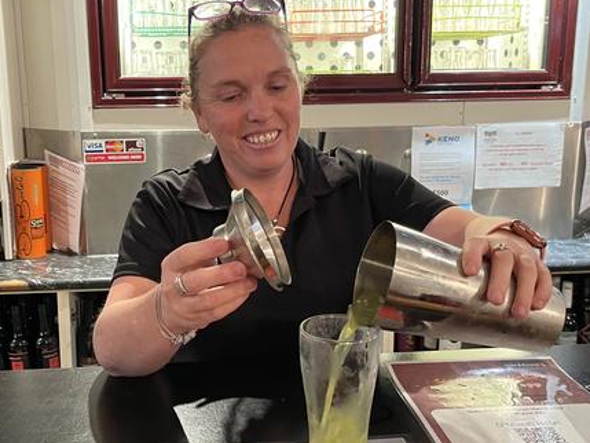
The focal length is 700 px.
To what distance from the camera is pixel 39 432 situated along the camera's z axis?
35.7 inches

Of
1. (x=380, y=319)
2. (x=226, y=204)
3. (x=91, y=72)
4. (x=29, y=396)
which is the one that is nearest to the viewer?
(x=380, y=319)

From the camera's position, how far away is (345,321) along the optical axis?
34.2 inches

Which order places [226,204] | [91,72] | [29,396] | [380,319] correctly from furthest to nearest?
[91,72]
[226,204]
[29,396]
[380,319]

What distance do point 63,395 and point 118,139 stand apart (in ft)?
4.74

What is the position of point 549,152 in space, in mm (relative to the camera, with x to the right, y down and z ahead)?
(905, -248, 2577)

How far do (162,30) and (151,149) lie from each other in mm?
400

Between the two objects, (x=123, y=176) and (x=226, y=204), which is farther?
(x=123, y=176)

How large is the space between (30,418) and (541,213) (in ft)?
6.98

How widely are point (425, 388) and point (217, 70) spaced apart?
0.71 meters

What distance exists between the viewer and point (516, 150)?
2568 mm

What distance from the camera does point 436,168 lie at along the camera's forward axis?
256 cm

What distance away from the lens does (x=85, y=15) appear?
2.21 metres

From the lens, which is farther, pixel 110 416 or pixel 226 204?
pixel 226 204

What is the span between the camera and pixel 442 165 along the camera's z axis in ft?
8.39

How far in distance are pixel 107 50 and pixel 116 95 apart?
148mm

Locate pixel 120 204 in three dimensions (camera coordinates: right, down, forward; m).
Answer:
(-0.60, -0.06, 2.38)

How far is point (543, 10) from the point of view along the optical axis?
2463 mm

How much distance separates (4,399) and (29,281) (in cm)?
112

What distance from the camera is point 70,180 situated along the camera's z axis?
7.76 ft

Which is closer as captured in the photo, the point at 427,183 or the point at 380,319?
the point at 380,319

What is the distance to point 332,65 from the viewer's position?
2466mm

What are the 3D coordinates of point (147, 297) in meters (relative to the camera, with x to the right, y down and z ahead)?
(-0.22, 0.11, 1.02)
